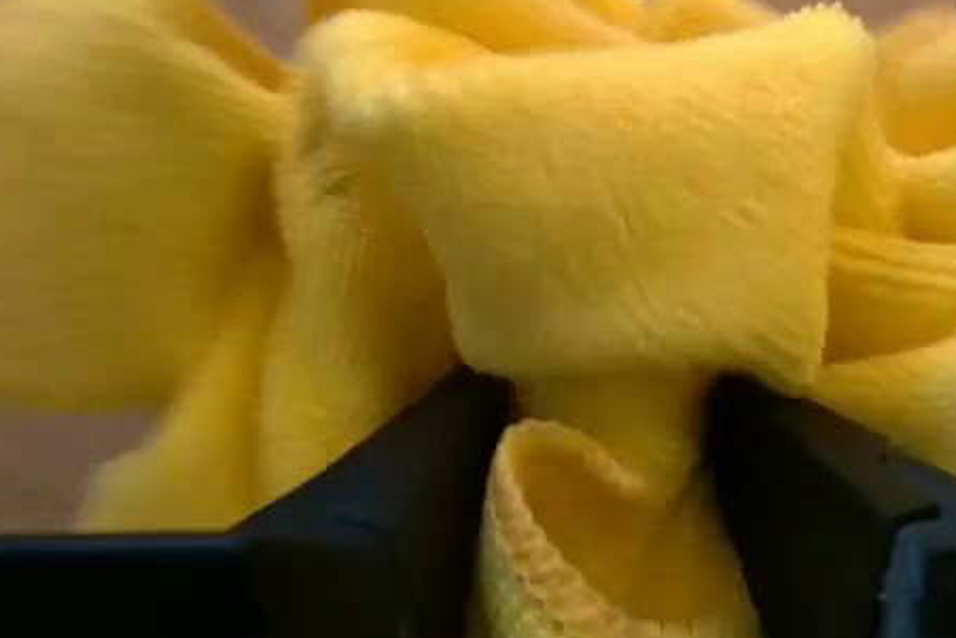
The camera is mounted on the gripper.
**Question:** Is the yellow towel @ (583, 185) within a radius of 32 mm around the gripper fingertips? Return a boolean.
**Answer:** False

